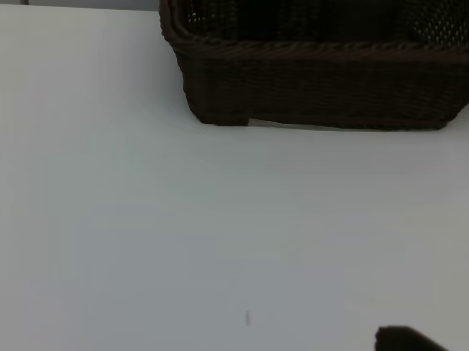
Can you tell me the distance from the gripper's fingers to the dark basket at <404, 83>?
[1] 0.426m
[2] 0.695m
[3] 1.857m
[4] 1.137m
-> 1
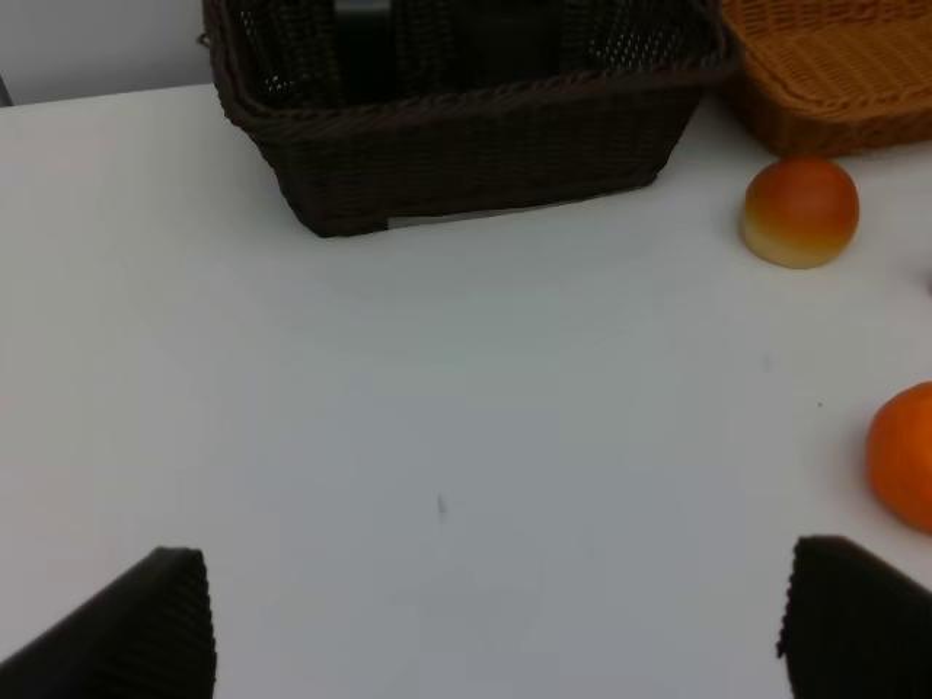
Can you tell me the distance from the gripper's fingers to the dark basket at <593, 130>?
[1] 0.419m
[2] 0.907m
[3] 0.616m
[4] 0.285m
-> 1
